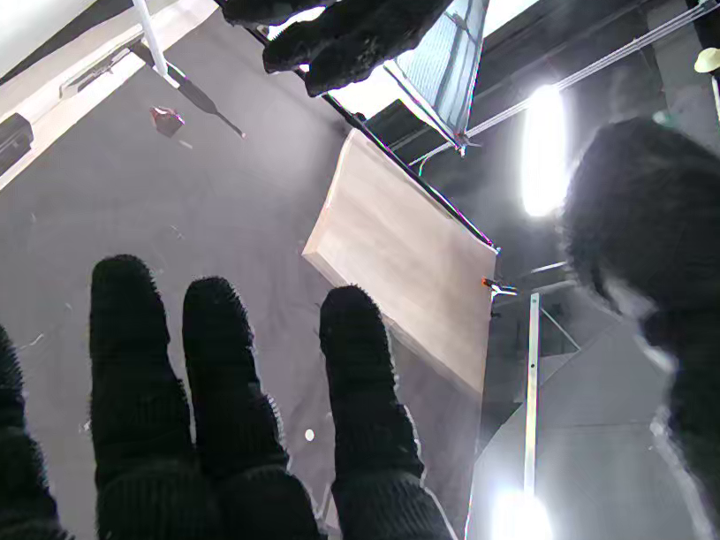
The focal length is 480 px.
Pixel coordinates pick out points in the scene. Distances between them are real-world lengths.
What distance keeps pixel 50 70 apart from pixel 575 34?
4852mm

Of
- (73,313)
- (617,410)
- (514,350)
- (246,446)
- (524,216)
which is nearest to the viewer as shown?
(246,446)

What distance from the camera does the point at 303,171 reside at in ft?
3.356

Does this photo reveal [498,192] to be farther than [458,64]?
Yes

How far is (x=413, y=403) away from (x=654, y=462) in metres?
1.314

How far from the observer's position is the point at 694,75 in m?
3.654

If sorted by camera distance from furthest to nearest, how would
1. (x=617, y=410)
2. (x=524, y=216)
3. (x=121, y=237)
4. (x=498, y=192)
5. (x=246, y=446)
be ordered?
(x=498, y=192)
(x=524, y=216)
(x=617, y=410)
(x=121, y=237)
(x=246, y=446)

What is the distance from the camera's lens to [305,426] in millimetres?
790

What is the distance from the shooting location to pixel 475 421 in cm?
112.6

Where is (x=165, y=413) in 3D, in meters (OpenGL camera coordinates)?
(-0.039, -0.029, -0.092)

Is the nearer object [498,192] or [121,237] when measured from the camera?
[121,237]

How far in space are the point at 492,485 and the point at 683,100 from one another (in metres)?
3.008

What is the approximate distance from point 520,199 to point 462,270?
2901 mm

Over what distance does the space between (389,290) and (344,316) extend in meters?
0.956

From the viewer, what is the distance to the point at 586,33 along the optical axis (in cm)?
450.9

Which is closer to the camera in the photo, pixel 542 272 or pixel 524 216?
pixel 542 272

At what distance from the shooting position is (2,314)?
0.523 metres

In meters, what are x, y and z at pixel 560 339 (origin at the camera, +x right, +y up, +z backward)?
(1.064, -0.377, -2.821)

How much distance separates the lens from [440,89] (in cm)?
196.4

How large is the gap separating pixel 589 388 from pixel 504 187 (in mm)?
2370

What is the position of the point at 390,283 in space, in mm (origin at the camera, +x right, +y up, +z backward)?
(63, -29, -1095)

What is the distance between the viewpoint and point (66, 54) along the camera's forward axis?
2.285 feet

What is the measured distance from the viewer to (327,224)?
3.324ft
